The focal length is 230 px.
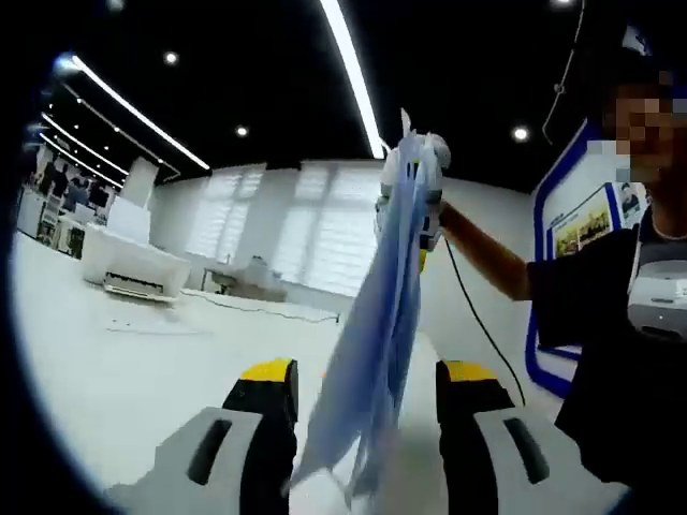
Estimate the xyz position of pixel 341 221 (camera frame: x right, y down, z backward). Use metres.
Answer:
(-0.256, -0.449, -2.777)

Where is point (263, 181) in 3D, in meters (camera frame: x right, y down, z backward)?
(-1.609, -1.233, -3.286)

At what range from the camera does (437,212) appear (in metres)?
0.274

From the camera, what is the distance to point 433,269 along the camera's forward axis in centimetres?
237.7

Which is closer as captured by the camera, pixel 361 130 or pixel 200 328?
pixel 200 328

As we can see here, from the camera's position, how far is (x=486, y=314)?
208.9 cm

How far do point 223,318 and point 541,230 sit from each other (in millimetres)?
2774

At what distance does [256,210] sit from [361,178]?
166.5 centimetres

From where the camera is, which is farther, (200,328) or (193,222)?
(193,222)

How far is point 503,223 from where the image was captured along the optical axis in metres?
2.280

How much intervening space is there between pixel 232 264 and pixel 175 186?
3.692 m

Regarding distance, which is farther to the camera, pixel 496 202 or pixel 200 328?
pixel 496 202

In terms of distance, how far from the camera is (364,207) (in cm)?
276.4

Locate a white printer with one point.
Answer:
(134,263)

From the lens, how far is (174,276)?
0.557 m

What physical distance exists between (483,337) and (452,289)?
2.117 feet

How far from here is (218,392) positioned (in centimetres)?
22.1

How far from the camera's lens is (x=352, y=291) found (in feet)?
8.302
